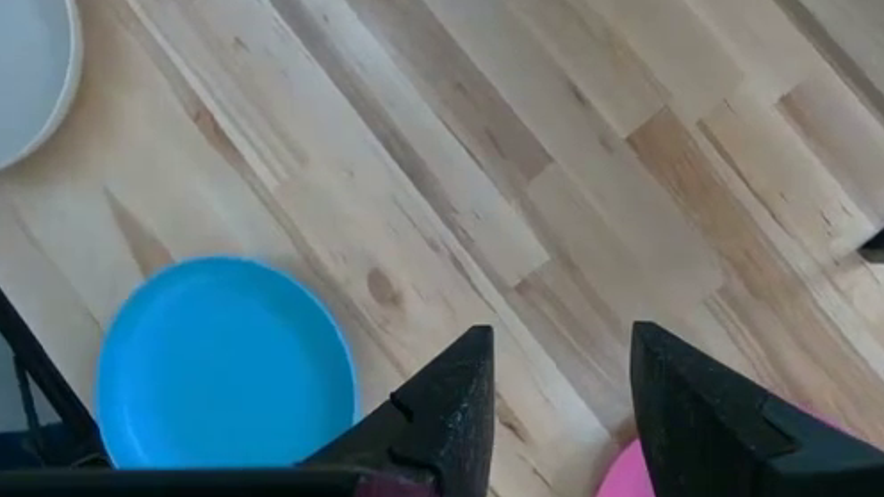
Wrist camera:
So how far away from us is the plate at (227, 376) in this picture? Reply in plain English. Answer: The plate at (227, 376) lies at roughly 42.8 cm from the camera.
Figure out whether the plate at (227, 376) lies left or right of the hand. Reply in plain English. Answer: Relative to the end effector, the plate at (227, 376) falls on the left.
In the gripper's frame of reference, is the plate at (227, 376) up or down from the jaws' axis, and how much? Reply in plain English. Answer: For the arm to point straight at the plate at (227, 376), its up/down shift in the gripper's own frame is 18.3 cm down.
